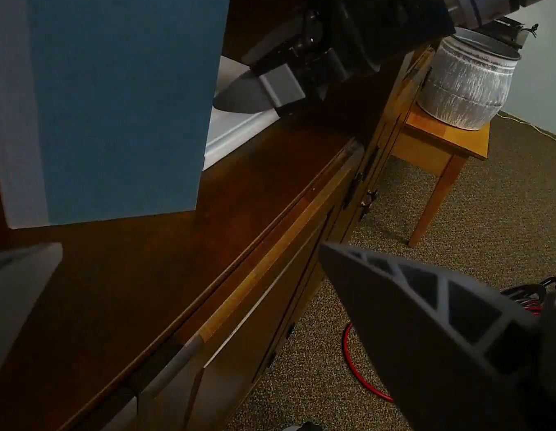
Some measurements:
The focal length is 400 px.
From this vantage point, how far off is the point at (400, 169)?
2.0 metres
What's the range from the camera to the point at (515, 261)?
1.7 metres
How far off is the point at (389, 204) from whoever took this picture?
1.8 metres
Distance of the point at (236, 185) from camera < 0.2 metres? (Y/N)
N
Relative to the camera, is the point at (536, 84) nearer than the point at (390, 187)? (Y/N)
N
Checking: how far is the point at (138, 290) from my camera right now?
0.3 metres
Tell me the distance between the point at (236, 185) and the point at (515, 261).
1.7 metres
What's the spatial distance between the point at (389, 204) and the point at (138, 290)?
1.6 metres
